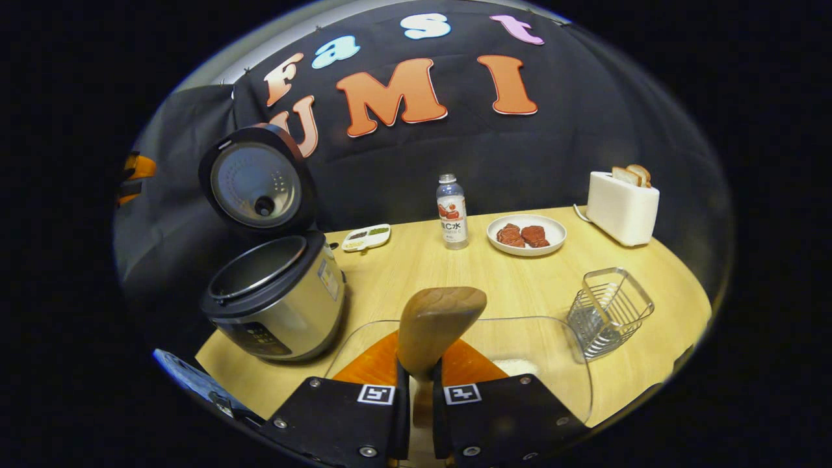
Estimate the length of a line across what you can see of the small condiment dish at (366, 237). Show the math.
Real size ≈ 16.8 cm
Opposite edges: (341, 243), (390, 233)
Size in the image = √((390 - 341)² + (243 - 233)²) = 50 px
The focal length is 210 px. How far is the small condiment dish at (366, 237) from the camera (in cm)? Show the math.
Distance from the camera = focal length × real size / size in the image = 210 × 16.8 / 50 = 70.6 cm
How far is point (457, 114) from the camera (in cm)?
56.3
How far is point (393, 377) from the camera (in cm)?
7.9
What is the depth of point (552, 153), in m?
0.564
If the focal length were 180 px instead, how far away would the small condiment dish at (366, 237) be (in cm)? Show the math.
Distance from the camera = focal length × real size / size in the image = 180 × 16.8 / 50 = 60.5 cm
